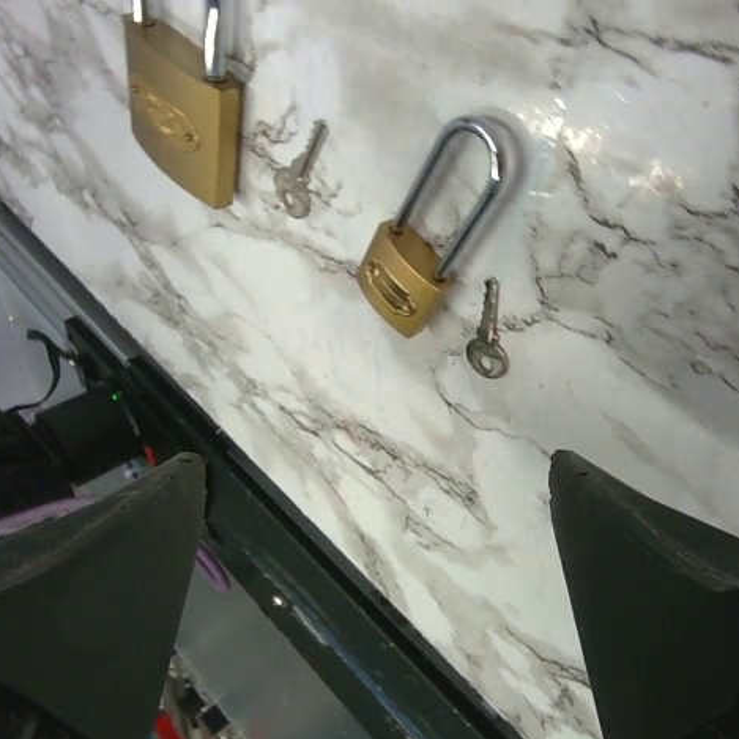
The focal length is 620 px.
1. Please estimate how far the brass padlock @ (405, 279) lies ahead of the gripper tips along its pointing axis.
~0.067 metres
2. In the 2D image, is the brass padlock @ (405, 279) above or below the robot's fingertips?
Above
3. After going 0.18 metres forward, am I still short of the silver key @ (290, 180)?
No
